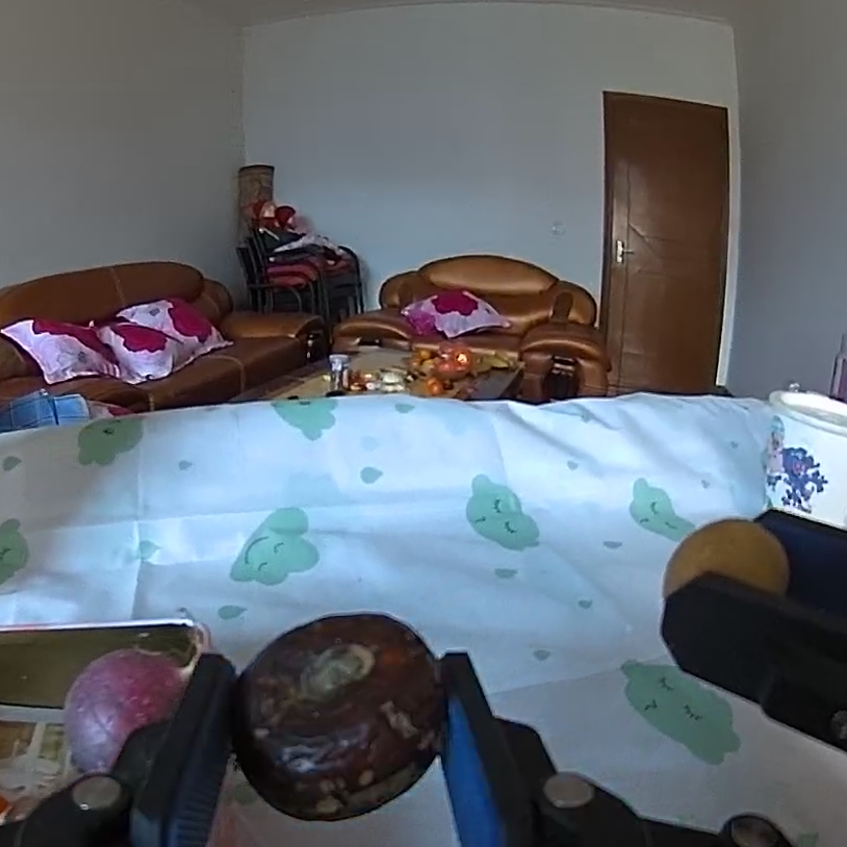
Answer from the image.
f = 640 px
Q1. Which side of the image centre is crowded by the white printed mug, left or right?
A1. Right

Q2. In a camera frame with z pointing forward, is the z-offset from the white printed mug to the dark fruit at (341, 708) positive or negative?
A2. Negative

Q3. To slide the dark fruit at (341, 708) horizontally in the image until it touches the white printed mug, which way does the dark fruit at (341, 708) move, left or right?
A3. Right

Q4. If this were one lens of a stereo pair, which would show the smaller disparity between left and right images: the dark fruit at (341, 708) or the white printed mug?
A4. The white printed mug

